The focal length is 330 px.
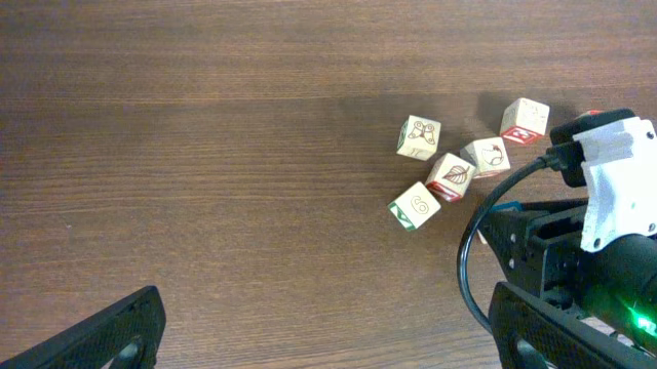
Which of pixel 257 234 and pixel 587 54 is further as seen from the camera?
pixel 587 54

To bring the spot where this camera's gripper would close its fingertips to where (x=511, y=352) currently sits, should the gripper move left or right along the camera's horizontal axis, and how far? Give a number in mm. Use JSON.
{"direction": "right", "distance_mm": 48}

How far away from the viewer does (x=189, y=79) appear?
0.34 m

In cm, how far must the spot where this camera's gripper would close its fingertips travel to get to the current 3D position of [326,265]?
21.3

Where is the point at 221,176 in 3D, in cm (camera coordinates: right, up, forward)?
(-10.4, 0.8, 32.0)

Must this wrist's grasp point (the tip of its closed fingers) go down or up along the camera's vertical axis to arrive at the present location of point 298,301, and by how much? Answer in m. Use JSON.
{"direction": "down", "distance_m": 0.070}

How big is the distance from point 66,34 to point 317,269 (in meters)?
0.36

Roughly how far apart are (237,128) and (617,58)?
16.78 inches

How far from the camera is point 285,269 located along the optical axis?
0.992ft

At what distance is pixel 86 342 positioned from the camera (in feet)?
0.22

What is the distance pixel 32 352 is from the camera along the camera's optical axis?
6.1cm

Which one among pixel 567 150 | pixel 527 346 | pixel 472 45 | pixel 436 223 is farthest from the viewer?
pixel 472 45

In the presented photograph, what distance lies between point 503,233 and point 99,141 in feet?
1.22

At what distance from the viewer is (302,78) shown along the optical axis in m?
0.35

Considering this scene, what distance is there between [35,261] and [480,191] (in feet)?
1.37

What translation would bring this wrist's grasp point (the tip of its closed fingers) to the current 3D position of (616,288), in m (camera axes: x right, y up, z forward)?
(0.158, -0.023, 0.085)

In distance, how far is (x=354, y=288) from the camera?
301 millimetres

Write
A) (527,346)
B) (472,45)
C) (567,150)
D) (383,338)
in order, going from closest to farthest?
(527,346)
(567,150)
(383,338)
(472,45)

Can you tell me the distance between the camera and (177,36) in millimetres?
353

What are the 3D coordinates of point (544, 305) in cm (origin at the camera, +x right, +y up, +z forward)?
(5.2, -2.9, 8.0)

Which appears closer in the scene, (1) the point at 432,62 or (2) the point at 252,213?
(2) the point at 252,213

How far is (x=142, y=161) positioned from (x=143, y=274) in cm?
10.6

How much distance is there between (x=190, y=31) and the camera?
35.5cm

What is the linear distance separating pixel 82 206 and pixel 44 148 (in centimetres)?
7.3

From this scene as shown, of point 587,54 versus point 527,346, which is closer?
point 527,346

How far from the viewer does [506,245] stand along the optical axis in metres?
0.25

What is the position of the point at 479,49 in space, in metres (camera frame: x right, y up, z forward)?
(0.167, 0.150, 0.366)
